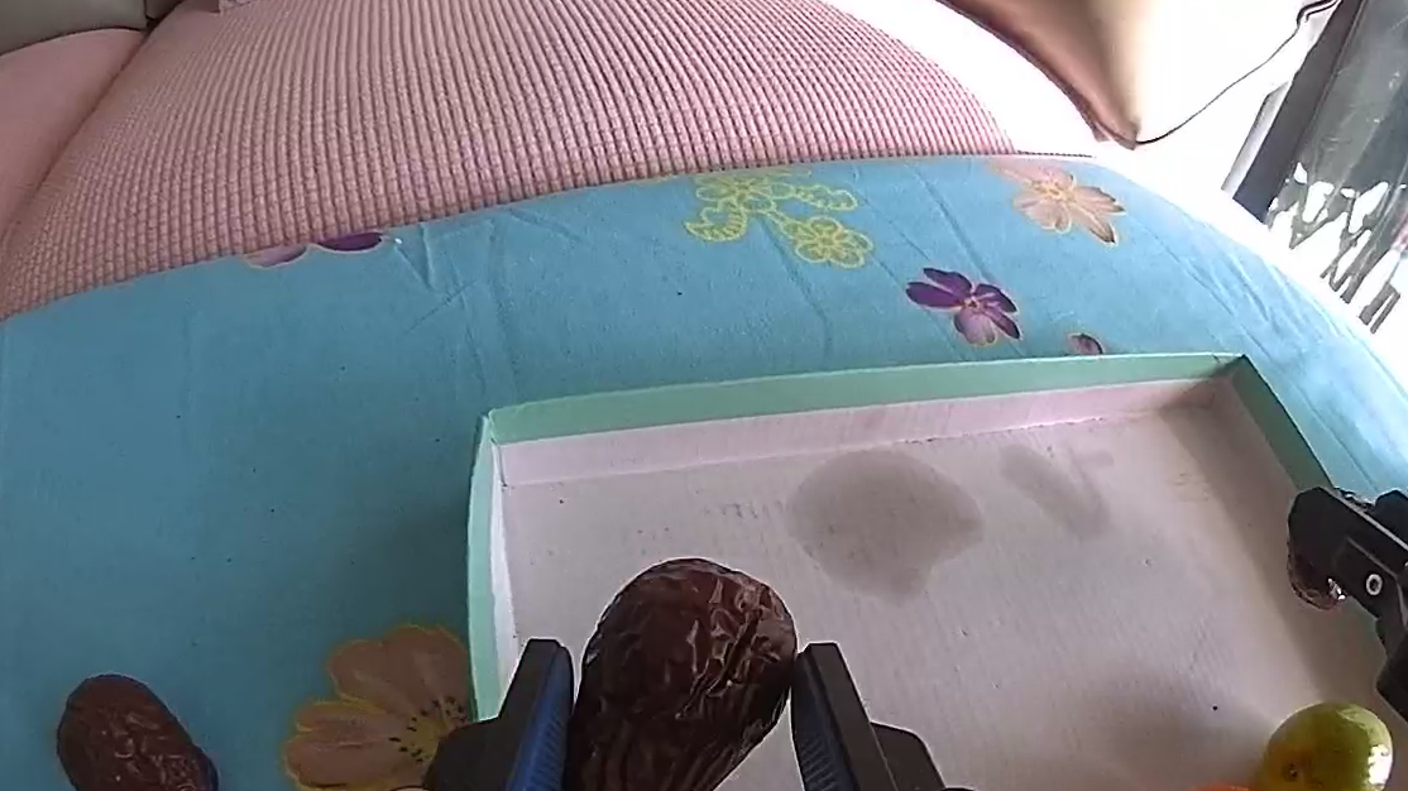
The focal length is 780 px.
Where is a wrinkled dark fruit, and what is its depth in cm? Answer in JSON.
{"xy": [691, 652], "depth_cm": 11.3}
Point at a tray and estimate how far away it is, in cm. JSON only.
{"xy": [1042, 556], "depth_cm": 21.9}
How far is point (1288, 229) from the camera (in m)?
0.99
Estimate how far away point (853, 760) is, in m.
0.08
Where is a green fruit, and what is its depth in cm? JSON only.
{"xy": [1308, 756], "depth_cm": 14.8}
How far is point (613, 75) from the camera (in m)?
0.39
